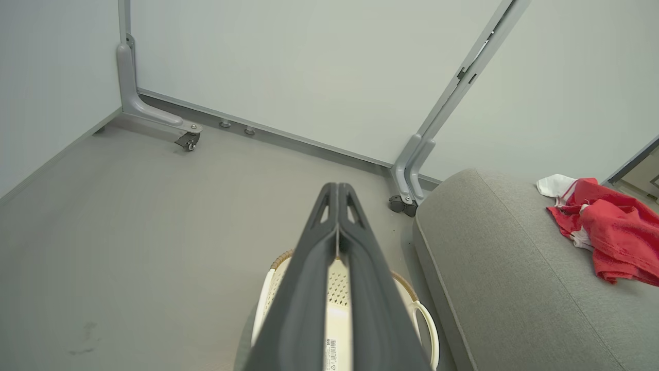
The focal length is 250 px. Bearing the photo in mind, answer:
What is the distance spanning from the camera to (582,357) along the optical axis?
337 mm

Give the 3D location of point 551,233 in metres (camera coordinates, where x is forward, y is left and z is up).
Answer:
(0.476, -0.430, -0.108)

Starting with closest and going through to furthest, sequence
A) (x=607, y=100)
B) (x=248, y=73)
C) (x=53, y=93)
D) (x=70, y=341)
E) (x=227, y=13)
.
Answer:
(x=70, y=341), (x=53, y=93), (x=227, y=13), (x=248, y=73), (x=607, y=100)

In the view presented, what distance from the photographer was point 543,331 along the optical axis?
382mm

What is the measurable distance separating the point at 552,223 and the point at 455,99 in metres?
0.519

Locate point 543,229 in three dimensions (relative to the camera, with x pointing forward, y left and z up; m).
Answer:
(0.484, -0.421, -0.102)

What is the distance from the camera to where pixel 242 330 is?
0.481m

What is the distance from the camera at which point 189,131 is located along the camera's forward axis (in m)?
0.738

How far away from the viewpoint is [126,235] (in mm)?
527

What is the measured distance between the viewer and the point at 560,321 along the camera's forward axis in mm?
373

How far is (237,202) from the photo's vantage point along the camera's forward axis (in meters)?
0.701

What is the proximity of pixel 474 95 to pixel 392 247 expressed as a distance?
0.592 metres

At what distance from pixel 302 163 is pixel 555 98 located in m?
0.942

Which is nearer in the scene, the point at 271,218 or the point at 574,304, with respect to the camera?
the point at 574,304

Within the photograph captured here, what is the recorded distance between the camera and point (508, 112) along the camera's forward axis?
906mm

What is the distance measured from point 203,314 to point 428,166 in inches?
36.24

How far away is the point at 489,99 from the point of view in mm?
872

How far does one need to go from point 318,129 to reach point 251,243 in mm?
470

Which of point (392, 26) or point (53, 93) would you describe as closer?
point (53, 93)

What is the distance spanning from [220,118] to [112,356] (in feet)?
2.510

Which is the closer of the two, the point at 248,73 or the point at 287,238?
the point at 287,238

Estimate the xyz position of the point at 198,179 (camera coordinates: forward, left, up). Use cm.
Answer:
(70.9, 36.9, -0.3)

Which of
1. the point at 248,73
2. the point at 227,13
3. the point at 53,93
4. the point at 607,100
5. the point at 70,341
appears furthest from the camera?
the point at 607,100
